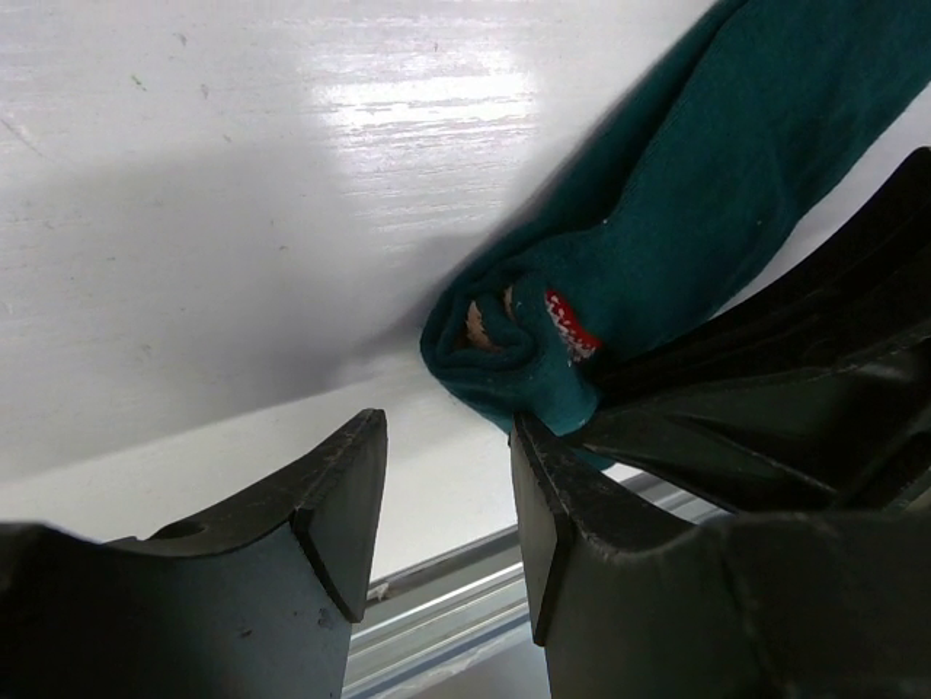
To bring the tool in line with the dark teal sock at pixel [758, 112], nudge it right.
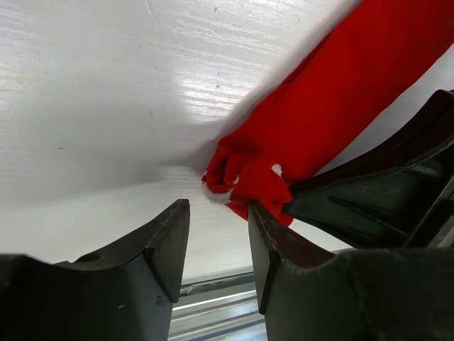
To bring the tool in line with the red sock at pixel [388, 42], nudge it right.
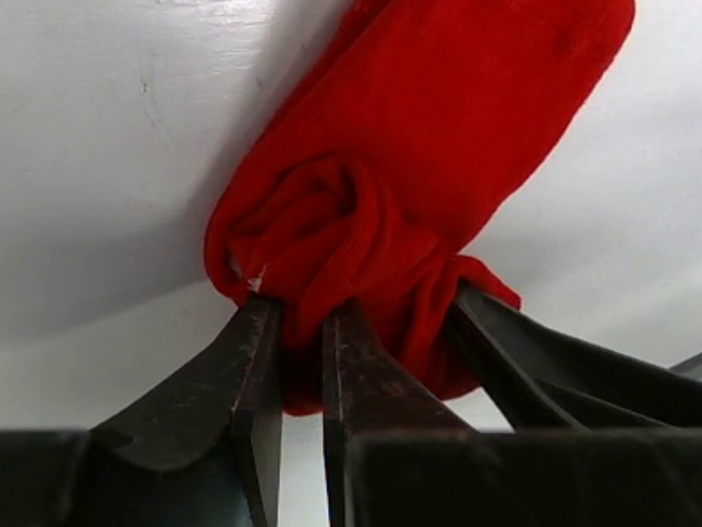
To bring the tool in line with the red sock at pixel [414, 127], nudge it right.
